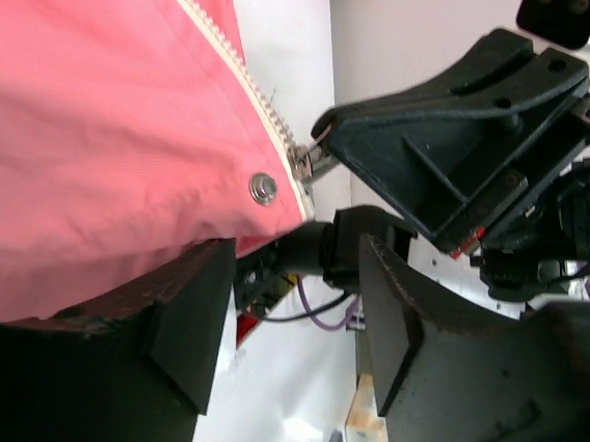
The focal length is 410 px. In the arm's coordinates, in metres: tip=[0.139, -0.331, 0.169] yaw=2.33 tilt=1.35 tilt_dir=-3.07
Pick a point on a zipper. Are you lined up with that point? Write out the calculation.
Zipper: pixel (306, 164)
Where the gripper would land if it went straight down: (5, 224)
Error right in the picture ≈ 0.001 m
Error up in the picture ≈ 0.028 m
Picture right, in the arm's axes = (cos(yaw), sin(yaw)) = (cos(2.33), sin(2.33)) = (-0.688, 0.725)
Picture up, in the arm's axes = (-sin(yaw), cos(yaw)) = (-0.725, -0.688)
Move = error right × picture right + error up × picture up = 0.001 × (-0.688, 0.725) + 0.028 × (-0.725, -0.688) = (-0.021, -0.019) m
Goal = tip + move = (0.139, -0.331) + (-0.021, -0.019) = (0.118, -0.350) m
Length of the move = √((-0.021)² + (-0.019)²) = 0.028 m
Lined up (within 0.02 m)? 0.028 ≥ 0.02, so no
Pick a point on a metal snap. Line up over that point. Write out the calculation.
Metal snap: pixel (263, 187)
Where the gripper would land if it went straight down: (5, 224)
Error right in the picture ≈ -0.014 m (as if seen from straight overhead; perspective puts the point's pixel right of the landing spot)
Error up in the picture ≈ 0.020 m
Picture right, in the arm's axes = (cos(yaw), sin(yaw)) = (cos(2.33), sin(2.33)) = (-0.688, 0.725)
Picture up, in the arm's axes = (-sin(yaw), cos(yaw)) = (-0.725, -0.688)
Move = error right × picture right + error up × picture up = -0.014 × (-0.688, 0.725) + 0.020 × (-0.725, -0.688) = (-0.005, -0.024) m
Goal = tip + move = (0.139, -0.331) + (-0.005, -0.024) = (0.134, -0.355) m
Length of the move = √((-0.005)² + (-0.024)²) = 0.025 m
Lined up before moving (within 0.02 m)? 0.025 ≥ 0.02, so no
